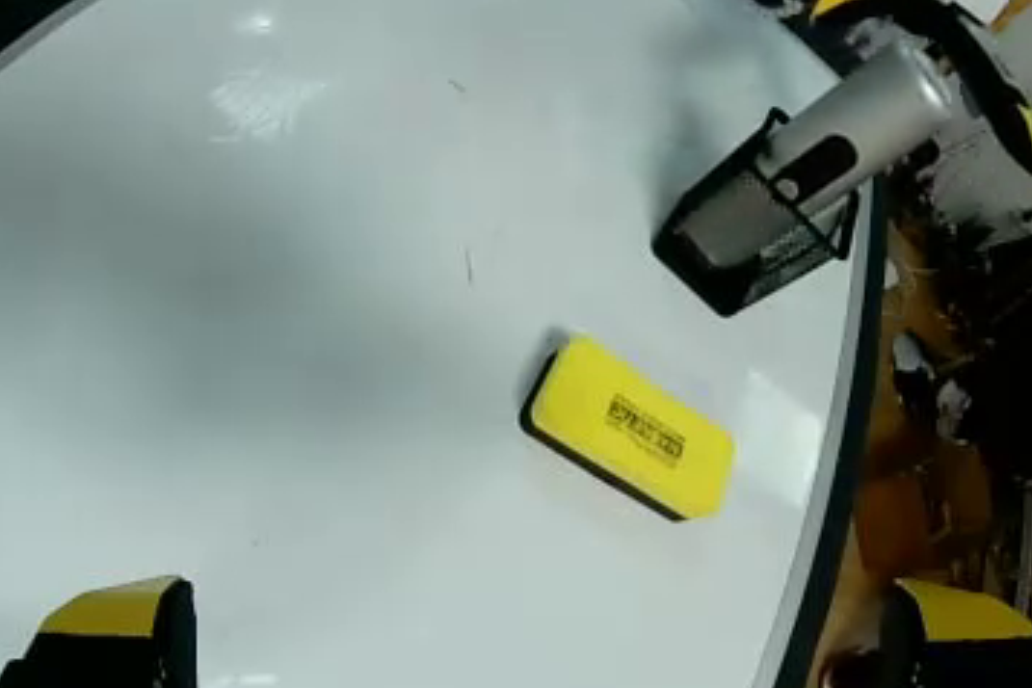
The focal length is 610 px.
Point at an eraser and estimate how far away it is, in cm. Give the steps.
Position in the image: (628, 429)
Edge pixels: (604, 481), (661, 390)
Apparent size = sqrt((661 - 604)^2 + (481 - 390)^2) = 107 px
Real size: about 5.4 cm
Depth = focal length * real size / apparent size = 610 * 5.4 / 107 = 30.8 cm
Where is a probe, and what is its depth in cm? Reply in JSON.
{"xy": [868, 134], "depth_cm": 25.9}
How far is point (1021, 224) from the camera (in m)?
2.145
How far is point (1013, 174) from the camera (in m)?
2.048
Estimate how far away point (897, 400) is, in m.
1.705
